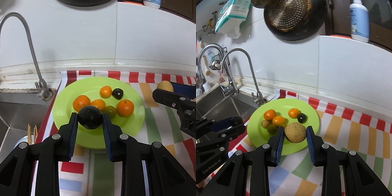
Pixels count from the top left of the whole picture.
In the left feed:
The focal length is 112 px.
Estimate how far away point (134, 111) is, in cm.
24.5
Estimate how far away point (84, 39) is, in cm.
31.6
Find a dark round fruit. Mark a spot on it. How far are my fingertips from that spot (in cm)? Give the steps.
Where the fingertips would meet: pixel (89, 116), depth ≈ 13.1 cm
Dark round fruit: pixel (90, 117), depth ≈ 11.1 cm
Forward = object depth - fingertip depth = 11.1 - 13.1 = -2.0 cm
Right of the fingertips ≈ 0.1 cm
Down from the fingertips ≈ -0.4 cm
Straight-line distance = √(forward² + right² + down²) = √((-2.0)² + 0.1² + (-0.4)²) = 2.0 cm
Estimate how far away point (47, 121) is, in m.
0.25
